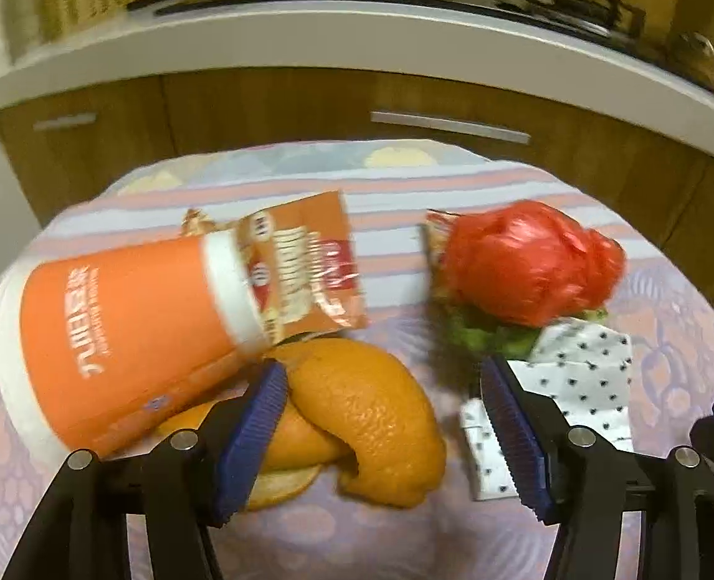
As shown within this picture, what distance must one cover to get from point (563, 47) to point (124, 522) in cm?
36.8

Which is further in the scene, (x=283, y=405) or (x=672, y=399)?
(x=672, y=399)

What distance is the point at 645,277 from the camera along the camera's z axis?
0.205 meters

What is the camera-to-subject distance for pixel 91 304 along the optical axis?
115 millimetres

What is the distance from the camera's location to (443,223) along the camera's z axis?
0.734 ft

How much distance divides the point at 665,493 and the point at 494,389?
0.059 meters

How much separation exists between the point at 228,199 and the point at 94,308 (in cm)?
14.1

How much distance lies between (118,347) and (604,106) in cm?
37.5

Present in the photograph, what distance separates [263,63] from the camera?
0.942ft

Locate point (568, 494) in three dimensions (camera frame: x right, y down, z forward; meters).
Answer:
(0.042, 0.043, 0.062)

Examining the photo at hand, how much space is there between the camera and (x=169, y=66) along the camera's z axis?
29.3cm

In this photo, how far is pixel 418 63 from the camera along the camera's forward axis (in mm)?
268

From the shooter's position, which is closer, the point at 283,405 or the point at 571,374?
the point at 283,405

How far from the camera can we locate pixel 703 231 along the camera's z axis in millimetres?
327

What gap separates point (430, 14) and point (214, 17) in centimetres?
18.9

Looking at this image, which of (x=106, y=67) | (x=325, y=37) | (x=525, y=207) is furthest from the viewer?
(x=106, y=67)

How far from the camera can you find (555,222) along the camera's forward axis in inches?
5.36

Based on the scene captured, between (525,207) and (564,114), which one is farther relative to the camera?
(564,114)

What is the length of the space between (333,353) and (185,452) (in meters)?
0.071

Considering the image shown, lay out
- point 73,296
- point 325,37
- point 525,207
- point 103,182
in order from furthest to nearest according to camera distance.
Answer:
point 103,182 → point 325,37 → point 525,207 → point 73,296

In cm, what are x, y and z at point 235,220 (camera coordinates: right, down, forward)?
(-7.1, -3.9, 21.2)

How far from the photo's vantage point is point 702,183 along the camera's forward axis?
282 millimetres

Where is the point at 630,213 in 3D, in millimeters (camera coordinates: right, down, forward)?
(305, -82, 342)
